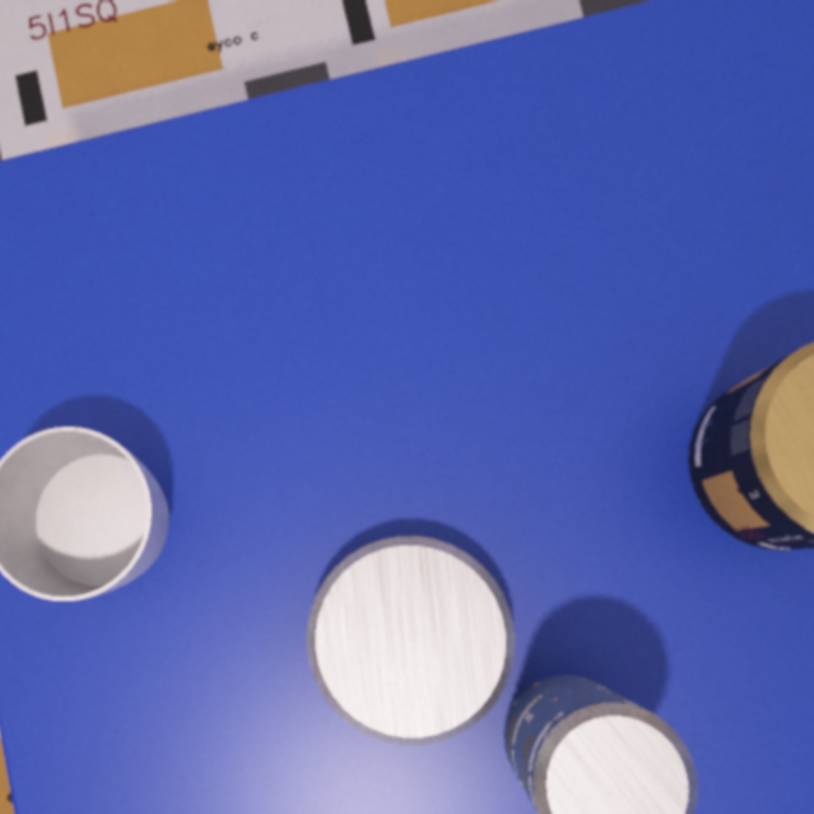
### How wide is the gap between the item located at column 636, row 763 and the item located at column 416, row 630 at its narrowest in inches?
0.4 inches

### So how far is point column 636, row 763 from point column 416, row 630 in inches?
5.0 inches

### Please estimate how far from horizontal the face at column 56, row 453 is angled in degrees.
85°

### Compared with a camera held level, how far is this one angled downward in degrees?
83°

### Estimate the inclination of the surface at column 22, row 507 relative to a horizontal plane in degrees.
85°

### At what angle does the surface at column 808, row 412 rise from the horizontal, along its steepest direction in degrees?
0°

